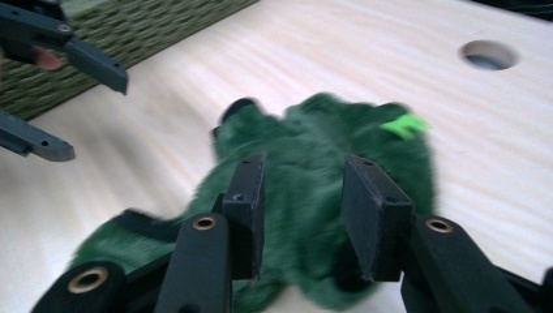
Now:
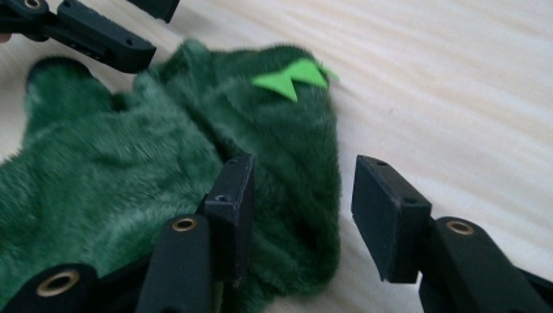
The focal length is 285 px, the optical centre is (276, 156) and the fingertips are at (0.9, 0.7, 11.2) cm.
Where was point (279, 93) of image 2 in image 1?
[397, 134]
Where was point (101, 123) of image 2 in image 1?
[284, 142]
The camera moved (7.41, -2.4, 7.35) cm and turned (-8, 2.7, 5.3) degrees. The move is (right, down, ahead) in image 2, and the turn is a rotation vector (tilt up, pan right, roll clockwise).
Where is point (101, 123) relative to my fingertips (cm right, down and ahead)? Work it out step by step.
In image 1: (284, 142)
Lens distortion: small
Without the rotation = (284, 142) rotated by (8, -2.7, -5.3) degrees = (267, 102)
Shift in x = 267 - 101 = 166 px
Pixels from centre = 267 - 276 = -9 px
Depth = (focal length · move right - pixels from centre · move ahead) / shift = (285 · 7.41 - (-9) · 7.35) / 166 = (2111.85 - (-66.15)) / 166 = 2178 / 166 = 13.1 cm
Right of the camera = (x - centre x) · depth / focal length = (101 - 276) · 13.1 / 285 = -8.0 cm
Down from the camera = (y - centre y) · depth / focal length = (123 - 156) · 13.1 / 285 = -1.5 cm
From the fingertips = (right, down, depth) - fingertips = (-8.0, -1.5, 13.1) - (0.9, 0.7, 11.2) = (-8.9, -2.2, 1.9) cm
Between the fingers? no
